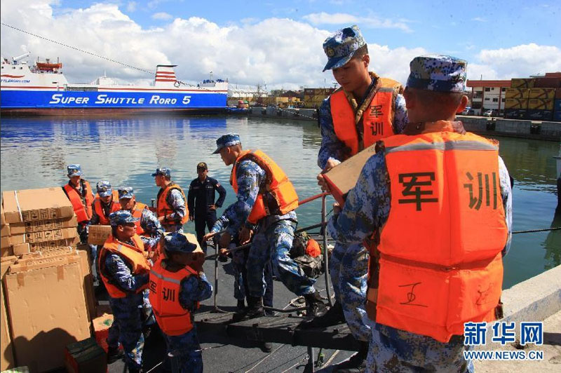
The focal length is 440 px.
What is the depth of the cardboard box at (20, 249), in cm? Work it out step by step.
Edges: (12, 250), (30, 247)
Actual size ≈ 18.2 cm
Size in pixels = √((30 - 12)² + (250 - 247)²) = 18 px
Distance = focal length × actual size / size in pixels = 440 × 18.2 / 18 = 444.9 cm
